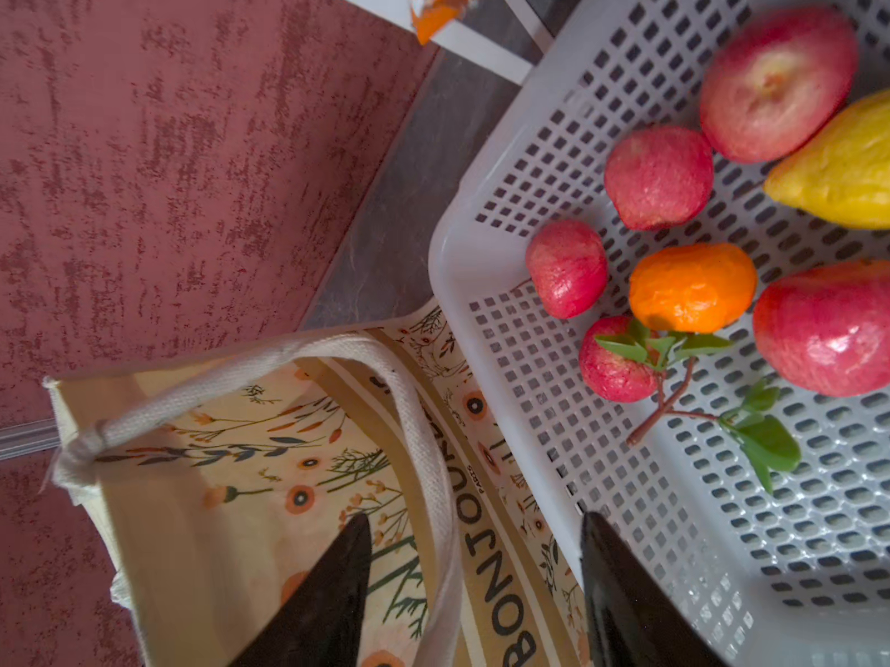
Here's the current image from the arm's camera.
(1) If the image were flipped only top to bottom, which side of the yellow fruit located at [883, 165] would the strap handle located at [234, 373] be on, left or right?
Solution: Left
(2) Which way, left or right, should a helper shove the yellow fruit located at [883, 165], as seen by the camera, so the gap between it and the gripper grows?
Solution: Right
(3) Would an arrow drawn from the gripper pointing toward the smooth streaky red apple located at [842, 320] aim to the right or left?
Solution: Right
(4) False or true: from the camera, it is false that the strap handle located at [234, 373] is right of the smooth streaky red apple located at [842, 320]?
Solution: True
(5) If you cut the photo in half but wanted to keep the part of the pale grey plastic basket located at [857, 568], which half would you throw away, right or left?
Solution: Left
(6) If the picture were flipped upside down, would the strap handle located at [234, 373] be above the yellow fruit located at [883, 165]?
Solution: Yes
